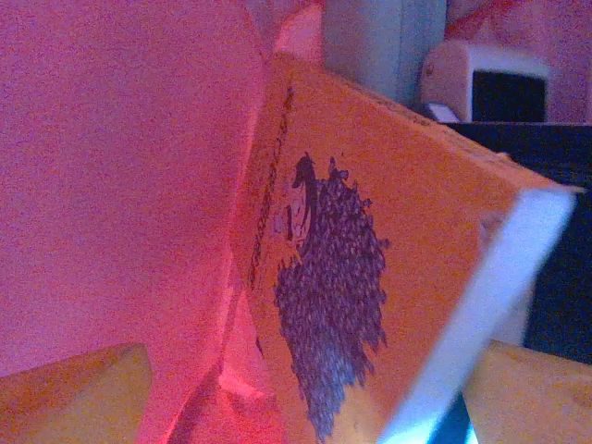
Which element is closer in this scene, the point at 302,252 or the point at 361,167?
the point at 361,167

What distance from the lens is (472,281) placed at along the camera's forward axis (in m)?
0.07

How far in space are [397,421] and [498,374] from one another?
0.03m

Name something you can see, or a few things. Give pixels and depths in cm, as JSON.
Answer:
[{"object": "orange book", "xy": [370, 213], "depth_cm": 9.9}]

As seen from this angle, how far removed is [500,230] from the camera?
65 millimetres

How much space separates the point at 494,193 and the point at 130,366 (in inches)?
3.40

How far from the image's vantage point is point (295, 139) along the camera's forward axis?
150 millimetres

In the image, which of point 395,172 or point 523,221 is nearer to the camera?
point 523,221

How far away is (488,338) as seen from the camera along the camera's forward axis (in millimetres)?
79

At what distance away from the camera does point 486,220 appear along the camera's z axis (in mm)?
67

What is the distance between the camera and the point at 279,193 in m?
0.16

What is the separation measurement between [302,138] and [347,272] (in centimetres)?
6.3

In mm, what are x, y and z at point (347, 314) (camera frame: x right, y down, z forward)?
(15, 25, 103)

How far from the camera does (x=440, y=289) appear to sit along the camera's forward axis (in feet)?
0.25

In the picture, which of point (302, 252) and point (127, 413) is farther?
point (302, 252)

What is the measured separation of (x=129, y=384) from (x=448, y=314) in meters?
0.07

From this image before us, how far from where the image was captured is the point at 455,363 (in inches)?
3.15

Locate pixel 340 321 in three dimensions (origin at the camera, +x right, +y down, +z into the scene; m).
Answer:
(0.013, 0.028, 0.106)
